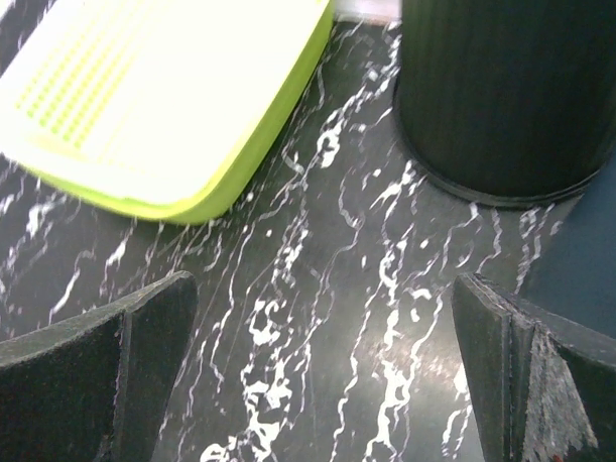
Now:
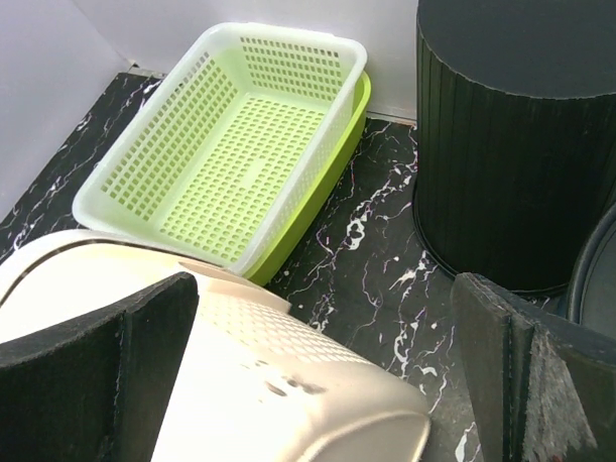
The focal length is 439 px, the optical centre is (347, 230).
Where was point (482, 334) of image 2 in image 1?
on the gripper
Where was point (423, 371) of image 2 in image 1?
[415, 295]
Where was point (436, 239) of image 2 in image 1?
[424, 147]
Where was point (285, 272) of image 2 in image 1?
[249, 196]
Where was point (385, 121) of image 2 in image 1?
[355, 20]
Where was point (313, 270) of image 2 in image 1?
[280, 192]
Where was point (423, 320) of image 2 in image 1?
[412, 238]
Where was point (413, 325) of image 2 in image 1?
[401, 245]
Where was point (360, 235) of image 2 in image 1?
[334, 149]
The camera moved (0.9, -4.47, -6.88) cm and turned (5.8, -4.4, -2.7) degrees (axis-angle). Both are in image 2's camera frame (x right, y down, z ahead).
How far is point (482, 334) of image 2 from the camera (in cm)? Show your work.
In image 1: it moves with the camera, so can't triangulate
Estimated depth: about 11.9 cm
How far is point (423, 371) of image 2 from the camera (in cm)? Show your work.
In image 1: (415, 295)
Lens distortion: small
Without the rotation = (415, 295) rotated by (-5.8, 4.4, 2.7) degrees = (447, 347)
Parallax in x = 447 - 423 = 24 px
Pixels from centre = 447 - 347 = 100 px
Depth = (focal length * move right - pixels from centre * move ahead) / parallax = (439 * 0.9 - 100 * (-6.88)) / 24 = (395.1 - (-688)) / 24 = 1083.1 / 24 = 45.1 cm
